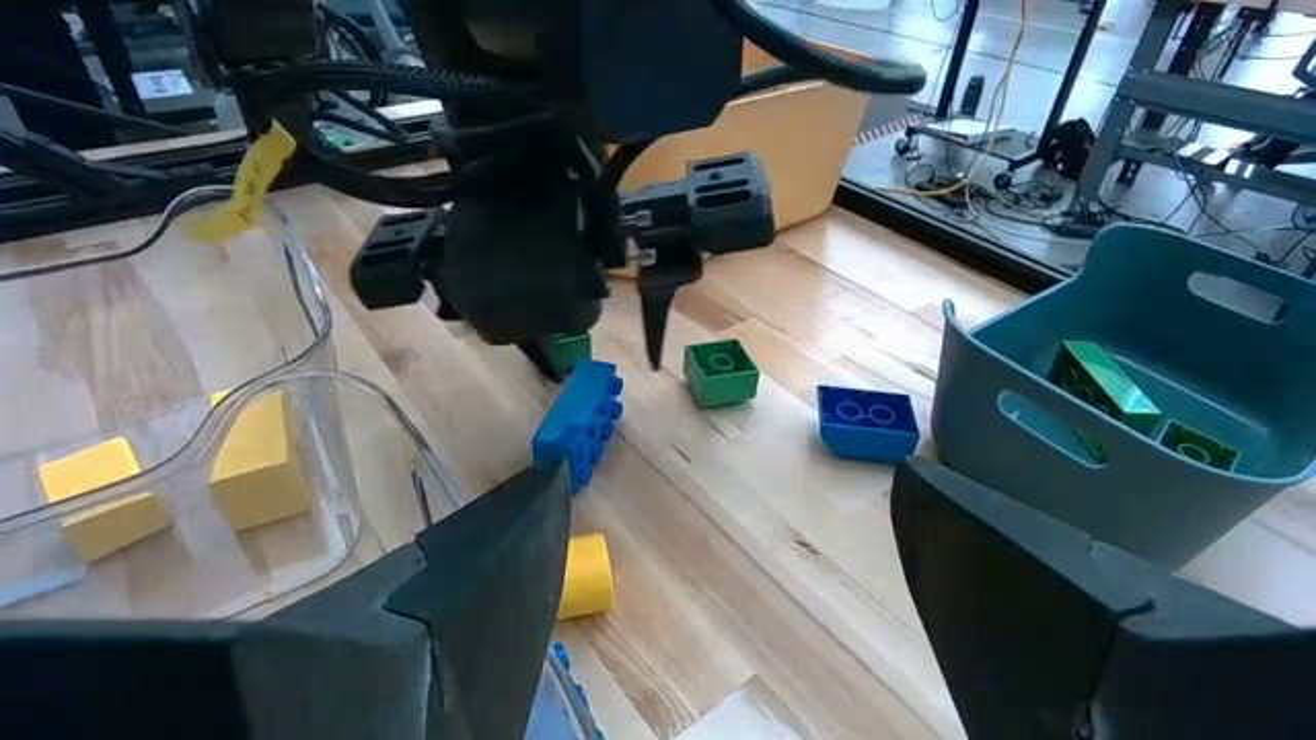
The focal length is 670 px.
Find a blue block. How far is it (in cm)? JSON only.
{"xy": [866, 418], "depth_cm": 32.9}
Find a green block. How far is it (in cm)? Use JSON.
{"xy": [720, 368], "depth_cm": 35.4}
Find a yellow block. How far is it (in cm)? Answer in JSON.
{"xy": [258, 484], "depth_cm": 27.3}
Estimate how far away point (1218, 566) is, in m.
0.29
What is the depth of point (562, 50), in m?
0.17
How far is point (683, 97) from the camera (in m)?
0.19
